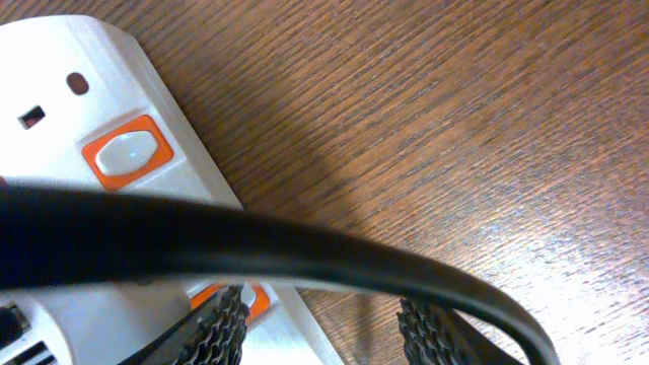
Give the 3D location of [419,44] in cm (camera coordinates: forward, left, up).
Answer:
(10.7, -3.2, 4.5)

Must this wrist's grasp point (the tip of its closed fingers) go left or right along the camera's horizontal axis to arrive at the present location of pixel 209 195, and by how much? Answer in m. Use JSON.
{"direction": "left", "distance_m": 0.034}

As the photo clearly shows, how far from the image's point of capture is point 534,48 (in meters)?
0.104

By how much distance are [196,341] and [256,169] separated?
0.212 feet

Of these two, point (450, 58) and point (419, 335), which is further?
point (450, 58)

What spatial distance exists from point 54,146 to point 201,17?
0.201 feet

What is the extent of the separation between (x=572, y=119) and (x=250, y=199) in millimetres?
111

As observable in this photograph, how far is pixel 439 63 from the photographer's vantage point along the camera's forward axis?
0.352 ft

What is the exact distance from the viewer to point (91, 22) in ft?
0.319

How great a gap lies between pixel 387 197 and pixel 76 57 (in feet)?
0.344

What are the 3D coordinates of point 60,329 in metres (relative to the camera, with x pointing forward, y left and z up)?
(0.067, 0.054, -0.030)

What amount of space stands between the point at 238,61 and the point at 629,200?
0.454 feet

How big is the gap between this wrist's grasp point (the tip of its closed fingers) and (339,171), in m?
0.044

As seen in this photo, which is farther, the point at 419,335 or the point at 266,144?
the point at 266,144

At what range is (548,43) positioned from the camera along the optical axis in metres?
0.103

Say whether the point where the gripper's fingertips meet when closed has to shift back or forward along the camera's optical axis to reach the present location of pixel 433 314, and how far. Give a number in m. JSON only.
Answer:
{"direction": "back", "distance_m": 0.022}

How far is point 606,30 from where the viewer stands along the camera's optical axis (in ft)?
0.332

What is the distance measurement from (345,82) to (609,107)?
8.5 cm

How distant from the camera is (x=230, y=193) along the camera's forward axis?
11.5cm

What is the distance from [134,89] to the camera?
0.322 ft

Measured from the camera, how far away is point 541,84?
0.345 feet

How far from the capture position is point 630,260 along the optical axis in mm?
110

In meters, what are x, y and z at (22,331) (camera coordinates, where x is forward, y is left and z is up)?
(0.066, 0.060, -0.030)

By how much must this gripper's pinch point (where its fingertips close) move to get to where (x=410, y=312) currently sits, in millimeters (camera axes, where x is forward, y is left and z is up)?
(-7, -24, 0)
